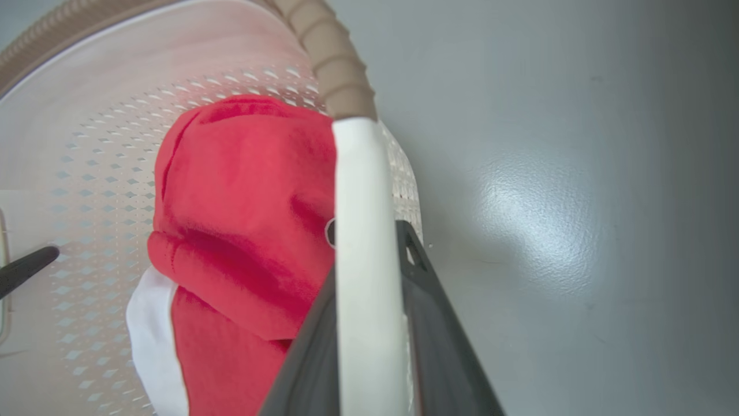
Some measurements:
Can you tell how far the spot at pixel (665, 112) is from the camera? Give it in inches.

Approximately 6.3 inches

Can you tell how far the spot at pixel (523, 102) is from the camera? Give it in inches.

Approximately 7.5 inches

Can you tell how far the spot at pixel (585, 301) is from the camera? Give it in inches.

Approximately 7.1 inches

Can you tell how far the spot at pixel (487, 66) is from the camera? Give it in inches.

Approximately 7.8 inches

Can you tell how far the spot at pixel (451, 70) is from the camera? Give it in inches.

Approximately 8.1 inches

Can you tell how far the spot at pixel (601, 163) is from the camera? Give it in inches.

Approximately 6.8 inches

